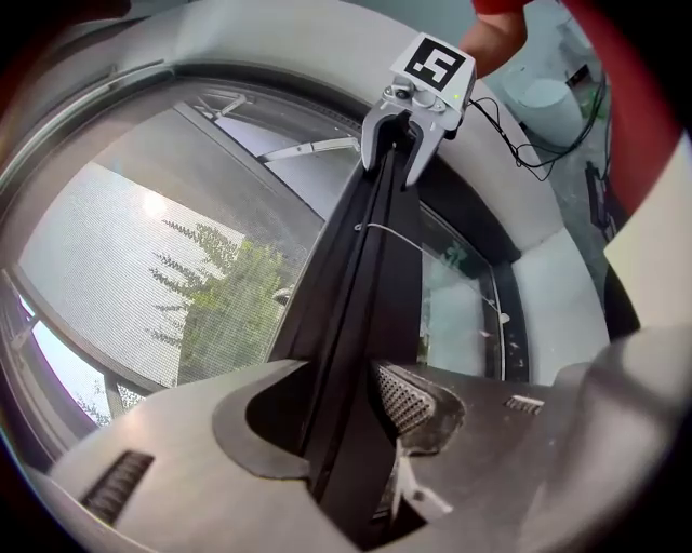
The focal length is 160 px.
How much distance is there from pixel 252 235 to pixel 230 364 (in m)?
0.355

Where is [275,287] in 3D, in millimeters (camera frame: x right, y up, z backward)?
(-200, -30, -452)

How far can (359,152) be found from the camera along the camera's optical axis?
37.1 centimetres

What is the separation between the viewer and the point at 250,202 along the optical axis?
0.437 meters

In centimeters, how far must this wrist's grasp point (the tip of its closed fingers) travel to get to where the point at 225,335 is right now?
39.1

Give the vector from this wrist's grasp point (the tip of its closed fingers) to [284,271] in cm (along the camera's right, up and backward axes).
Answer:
(-18.9, 7.1, -37.2)

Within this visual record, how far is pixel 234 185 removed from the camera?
1.316ft

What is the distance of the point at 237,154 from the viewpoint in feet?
1.283

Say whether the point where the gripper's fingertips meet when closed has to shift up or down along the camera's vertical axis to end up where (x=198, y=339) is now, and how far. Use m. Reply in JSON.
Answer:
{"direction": "down", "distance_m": 0.092}

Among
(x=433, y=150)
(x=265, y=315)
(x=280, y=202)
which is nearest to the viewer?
(x=433, y=150)

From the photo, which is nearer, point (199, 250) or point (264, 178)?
point (199, 250)

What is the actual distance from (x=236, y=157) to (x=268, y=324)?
0.538 m

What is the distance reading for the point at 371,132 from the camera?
182 mm

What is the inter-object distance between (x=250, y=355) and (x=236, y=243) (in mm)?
305

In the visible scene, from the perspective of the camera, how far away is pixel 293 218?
1.751ft

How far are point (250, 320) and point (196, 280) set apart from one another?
169 mm

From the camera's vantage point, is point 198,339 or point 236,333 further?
point 236,333

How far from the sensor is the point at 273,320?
1.407 feet

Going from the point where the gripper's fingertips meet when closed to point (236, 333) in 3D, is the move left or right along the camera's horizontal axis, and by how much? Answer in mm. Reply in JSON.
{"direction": "left", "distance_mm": 283}

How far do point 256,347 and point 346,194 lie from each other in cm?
42.7

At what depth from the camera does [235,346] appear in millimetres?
352

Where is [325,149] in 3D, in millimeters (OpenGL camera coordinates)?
(-49, 348, -375)

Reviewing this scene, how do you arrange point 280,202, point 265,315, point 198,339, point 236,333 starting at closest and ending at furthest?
point 198,339
point 236,333
point 265,315
point 280,202

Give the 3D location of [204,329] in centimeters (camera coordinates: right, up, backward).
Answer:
(-33.0, -12.5, -30.7)

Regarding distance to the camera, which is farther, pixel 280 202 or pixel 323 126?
pixel 280 202

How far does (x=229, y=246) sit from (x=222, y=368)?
12.41 inches

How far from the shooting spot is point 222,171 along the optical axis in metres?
0.373
